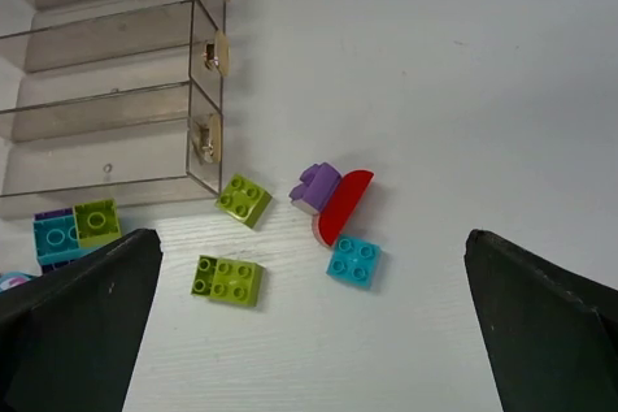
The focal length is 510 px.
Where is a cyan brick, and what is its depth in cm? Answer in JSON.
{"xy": [353, 260], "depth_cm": 37.4}
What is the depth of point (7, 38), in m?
0.471
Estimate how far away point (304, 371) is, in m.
0.374
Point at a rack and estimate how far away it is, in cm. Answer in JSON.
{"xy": [94, 107], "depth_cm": 43.9}
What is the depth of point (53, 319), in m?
0.092
